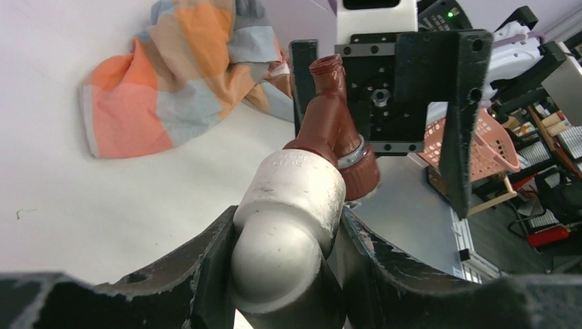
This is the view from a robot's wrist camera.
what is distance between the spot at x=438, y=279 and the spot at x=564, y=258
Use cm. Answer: 348.9 cm
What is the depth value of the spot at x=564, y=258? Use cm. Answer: 266.0 cm
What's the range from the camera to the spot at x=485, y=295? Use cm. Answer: 4.0 cm
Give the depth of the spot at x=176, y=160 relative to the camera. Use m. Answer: 0.465 m
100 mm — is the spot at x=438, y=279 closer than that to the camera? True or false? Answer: true
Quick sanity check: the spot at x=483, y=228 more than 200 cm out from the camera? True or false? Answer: true
